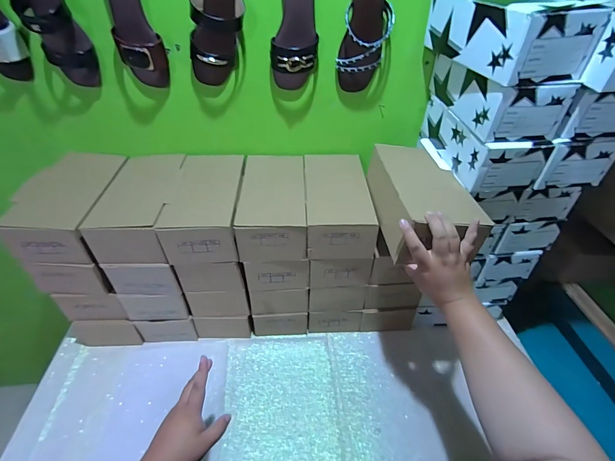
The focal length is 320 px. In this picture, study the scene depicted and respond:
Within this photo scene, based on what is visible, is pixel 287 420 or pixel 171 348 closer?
pixel 287 420

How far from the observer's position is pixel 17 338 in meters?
1.416

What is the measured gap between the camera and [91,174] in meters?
0.742

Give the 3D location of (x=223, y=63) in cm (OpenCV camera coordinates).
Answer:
(-17.1, -33.9, 65.7)

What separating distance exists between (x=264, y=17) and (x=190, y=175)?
0.359 meters

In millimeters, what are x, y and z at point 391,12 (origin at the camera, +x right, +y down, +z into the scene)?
(160, -416, 619)

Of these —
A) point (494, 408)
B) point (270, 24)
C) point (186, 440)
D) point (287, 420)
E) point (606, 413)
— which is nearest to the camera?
point (494, 408)

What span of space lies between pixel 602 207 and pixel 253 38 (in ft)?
2.969

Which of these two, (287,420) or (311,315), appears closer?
(287,420)

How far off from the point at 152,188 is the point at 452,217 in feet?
1.939

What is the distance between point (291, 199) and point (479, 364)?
441mm

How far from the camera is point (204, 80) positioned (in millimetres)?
684

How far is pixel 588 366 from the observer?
999 mm

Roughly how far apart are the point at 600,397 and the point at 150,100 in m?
1.441

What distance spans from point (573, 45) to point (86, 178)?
0.927 meters

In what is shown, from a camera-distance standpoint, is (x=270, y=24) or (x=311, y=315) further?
(x=311, y=315)

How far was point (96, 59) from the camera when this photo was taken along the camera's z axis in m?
0.657

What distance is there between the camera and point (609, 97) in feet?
1.650

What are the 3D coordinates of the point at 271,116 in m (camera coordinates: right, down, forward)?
(-0.086, -0.269, 0.765)

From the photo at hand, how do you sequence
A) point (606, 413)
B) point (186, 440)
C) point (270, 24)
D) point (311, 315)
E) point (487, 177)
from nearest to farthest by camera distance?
point (186, 440)
point (487, 177)
point (270, 24)
point (311, 315)
point (606, 413)

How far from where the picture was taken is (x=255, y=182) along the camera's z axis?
731 millimetres

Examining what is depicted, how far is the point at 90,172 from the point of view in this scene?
2.440 ft

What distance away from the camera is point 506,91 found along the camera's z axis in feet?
1.600
